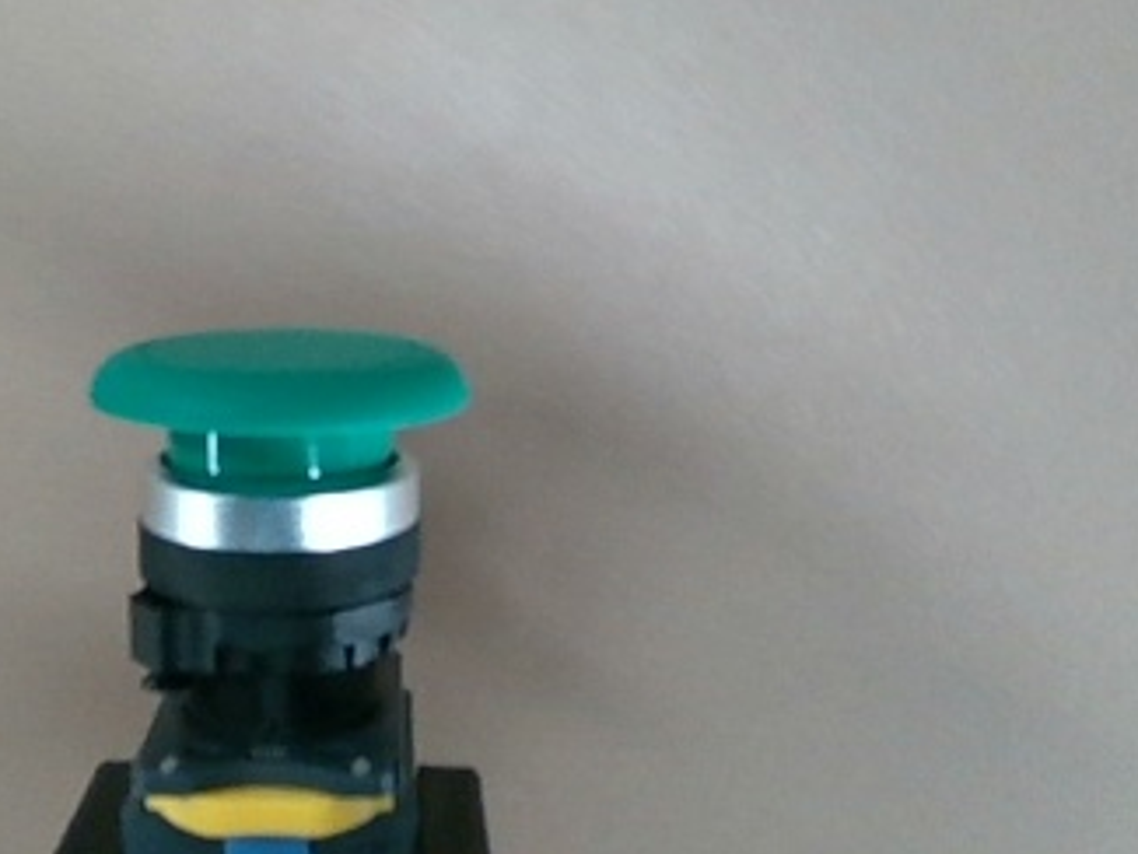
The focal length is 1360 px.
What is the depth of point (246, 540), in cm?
13.2
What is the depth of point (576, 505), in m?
0.272
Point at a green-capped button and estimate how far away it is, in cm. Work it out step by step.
Position in the image: (271, 407)
Edge pixels: (103, 411), (456, 411)
Apparent size = 456 - 103 = 353 px
Real size ≈ 3.6 cm
Distance from the camera = focal length · real size / apparent size = 1360 · 3.6 / 353 = 13.9 cm
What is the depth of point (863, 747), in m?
0.274
